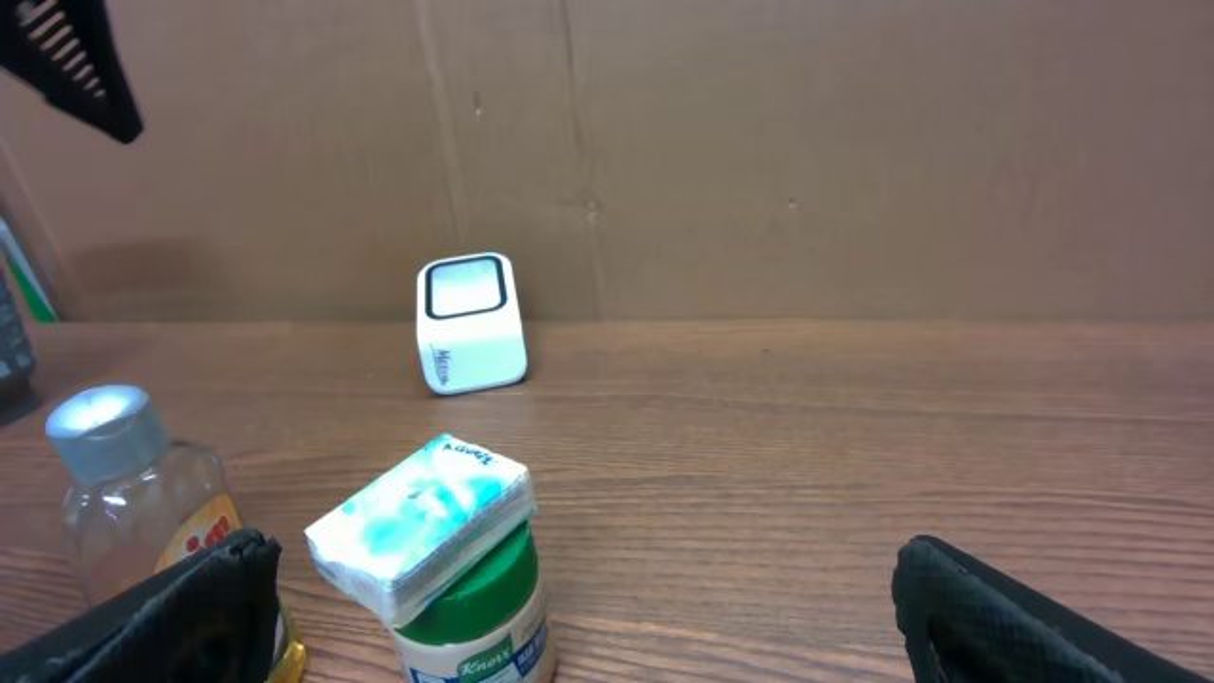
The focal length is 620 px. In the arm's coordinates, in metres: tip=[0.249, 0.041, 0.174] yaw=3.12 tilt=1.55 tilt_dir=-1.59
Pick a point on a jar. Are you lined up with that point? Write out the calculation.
Jar: at (475, 638)
Where the gripper would land if it went straight down: below the image
Error right in the image ≈ -0.061 m
Error up in the image ≈ 0.090 m
Image right, in the arm's axes = (cos(yaw), sin(yaw)) = (cos(3.12), sin(3.12)) = (-1.000, 0.022)
Image up, in the arm's axes = (-sin(yaw), cos(yaw)) = (-0.022, -1.000)
Move = error right · image right + error up · image up = -0.061 · (-1.000, 0.022) + 0.090 · (-0.022, -1.000) = (0.059, -0.091) m
Target = tip + move = (0.249, 0.041) + (0.059, -0.091) = (0.308, -0.050) m
Distance to move = √(0.059² + (-0.091)²) = 0.108 m
Lined up (within 0.02 m)? 0.108 ≥ 0.02, so no
